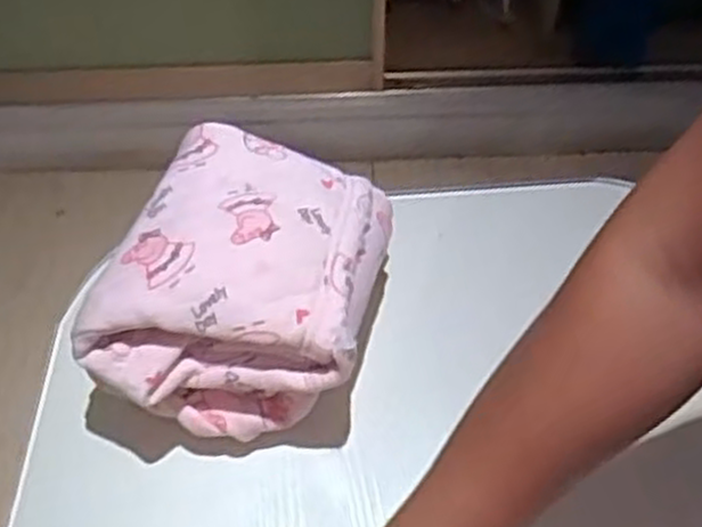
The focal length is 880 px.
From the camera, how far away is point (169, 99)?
4.637 ft

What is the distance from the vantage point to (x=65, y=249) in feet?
4.694

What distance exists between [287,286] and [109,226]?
99.7 centimetres

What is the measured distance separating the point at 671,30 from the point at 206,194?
1098mm

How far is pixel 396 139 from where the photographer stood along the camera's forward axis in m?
1.446

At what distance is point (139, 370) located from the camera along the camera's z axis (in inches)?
20.94

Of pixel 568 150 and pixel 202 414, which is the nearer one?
pixel 202 414

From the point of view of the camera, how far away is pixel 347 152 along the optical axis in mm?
1462

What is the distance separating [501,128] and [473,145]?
5.4cm

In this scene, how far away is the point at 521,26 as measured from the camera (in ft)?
4.893

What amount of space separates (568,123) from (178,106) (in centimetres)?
63.6

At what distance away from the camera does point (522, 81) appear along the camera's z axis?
1.448 m

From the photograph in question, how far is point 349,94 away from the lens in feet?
4.642

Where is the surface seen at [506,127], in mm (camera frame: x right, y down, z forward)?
(255, -223, 1449)

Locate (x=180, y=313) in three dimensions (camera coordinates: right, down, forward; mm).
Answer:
(-99, 29, 515)

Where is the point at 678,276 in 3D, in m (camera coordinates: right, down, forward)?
(0.128, 0.005, 0.345)

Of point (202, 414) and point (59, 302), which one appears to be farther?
point (59, 302)

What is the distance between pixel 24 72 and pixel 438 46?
662 millimetres

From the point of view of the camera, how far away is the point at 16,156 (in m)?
1.434

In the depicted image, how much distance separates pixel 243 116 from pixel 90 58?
24.8 centimetres

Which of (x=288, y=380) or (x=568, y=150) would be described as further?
(x=568, y=150)
